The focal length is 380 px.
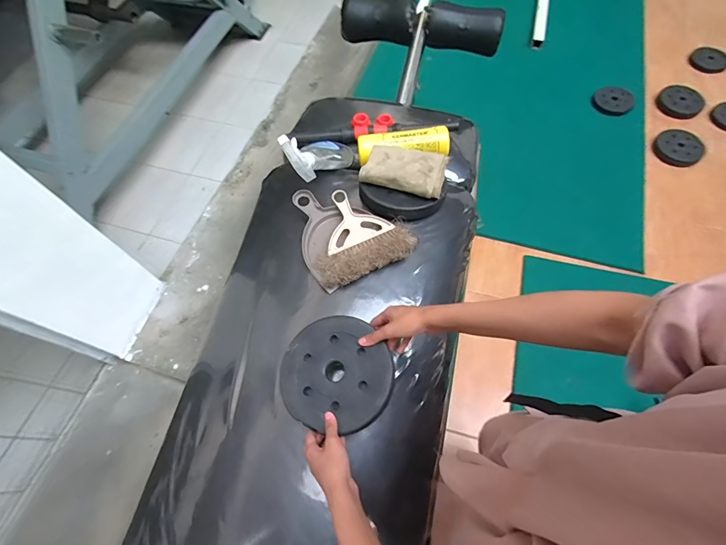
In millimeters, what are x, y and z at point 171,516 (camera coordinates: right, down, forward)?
(-284, 361, 567)

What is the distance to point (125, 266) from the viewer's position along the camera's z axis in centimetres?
121.2

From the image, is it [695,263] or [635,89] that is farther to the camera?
[635,89]

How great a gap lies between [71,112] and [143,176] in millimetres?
625

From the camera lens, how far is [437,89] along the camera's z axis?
2.092 m

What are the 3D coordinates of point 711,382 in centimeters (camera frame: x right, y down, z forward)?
(23.1, 7.3, 25.4)

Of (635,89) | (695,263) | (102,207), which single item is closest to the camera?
(695,263)

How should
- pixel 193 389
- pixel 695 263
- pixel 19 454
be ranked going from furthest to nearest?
1. pixel 695 263
2. pixel 19 454
3. pixel 193 389

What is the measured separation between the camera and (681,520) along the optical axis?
0.167m

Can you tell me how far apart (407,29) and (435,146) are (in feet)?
2.036

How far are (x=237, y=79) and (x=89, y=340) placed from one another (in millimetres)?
1808

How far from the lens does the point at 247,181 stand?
63.33 inches

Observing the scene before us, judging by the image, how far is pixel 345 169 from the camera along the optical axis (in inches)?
33.34

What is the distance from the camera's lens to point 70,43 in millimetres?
1384

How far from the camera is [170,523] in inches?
22.19

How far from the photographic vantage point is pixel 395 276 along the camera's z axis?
686mm

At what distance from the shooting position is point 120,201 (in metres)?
1.998

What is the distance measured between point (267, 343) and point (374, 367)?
0.762 ft

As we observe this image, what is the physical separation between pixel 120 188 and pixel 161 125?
45.7 centimetres

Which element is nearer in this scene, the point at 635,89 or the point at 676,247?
the point at 676,247

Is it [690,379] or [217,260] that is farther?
[217,260]

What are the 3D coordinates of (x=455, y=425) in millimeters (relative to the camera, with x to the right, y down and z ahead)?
(299, 495, 1237)

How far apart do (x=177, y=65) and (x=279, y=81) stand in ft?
1.883
